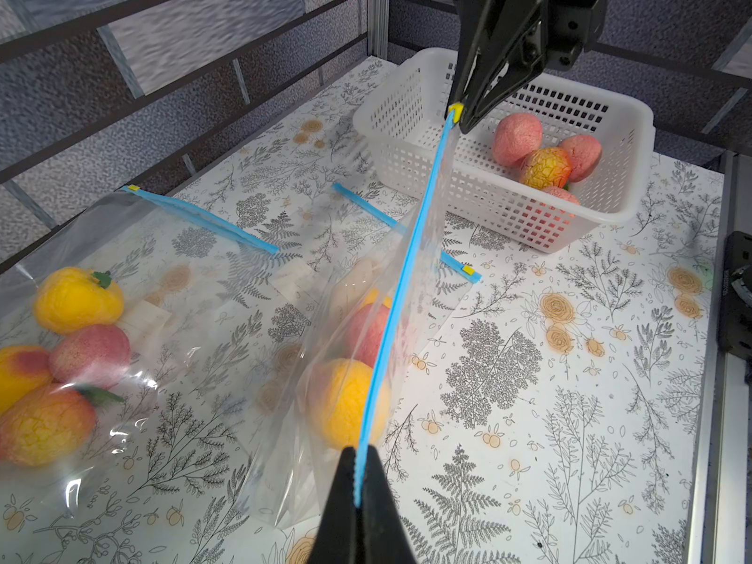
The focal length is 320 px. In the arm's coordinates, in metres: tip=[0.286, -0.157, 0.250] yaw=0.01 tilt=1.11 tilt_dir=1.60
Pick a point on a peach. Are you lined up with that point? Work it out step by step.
Peach: pixel (91, 359)
Where the gripper would land if lowered straight down: (367, 508)
Error right in the picture ≈ -0.257 m
Error up in the picture ≈ 0.109 m
Picture right, in the arm's axes = (cos(yaw), sin(yaw)) = (cos(0.01), sin(0.01)) = (1.000, 0.010)
Picture up, in the arm's axes = (-sin(yaw), cos(yaw)) = (-0.010, 1.000)
Move = error right × picture right + error up × picture up = -0.257 × (1.000, 0.010) + 0.109 × (-0.010, 1.000) = (-0.258, 0.106) m
Goal = tip + move = (0.286, -0.157) + (-0.258, 0.106) = (0.028, -0.051) m
Distance to move = √((-0.258)² + 0.106²) = 0.279 m
Lined up (within 0.02 m)? 0.279 ≥ 0.02, so no
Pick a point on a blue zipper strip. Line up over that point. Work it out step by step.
Blue zipper strip: pixel (191, 212)
Where the gripper would land if lowered straight down: (367, 508)
Error right in the picture ≈ -0.240 m
Error up in the picture ≈ 0.327 m
Picture right, in the arm's axes = (cos(yaw), sin(yaw)) = (cos(0.01), sin(0.01)) = (1.000, 0.010)
Picture up, in the arm's axes = (-sin(yaw), cos(yaw)) = (-0.010, 1.000)
Move = error right × picture right + error up × picture up = -0.240 × (1.000, 0.010) + 0.327 × (-0.010, 1.000) = (-0.243, 0.325) m
Goal = tip + move = (0.286, -0.157) + (-0.243, 0.325) = (0.043, 0.168) m
Distance to move = √((-0.243)² + 0.325²) = 0.406 m
Lined up before the move (within 0.02 m)? 0.406 ≥ 0.02, so no
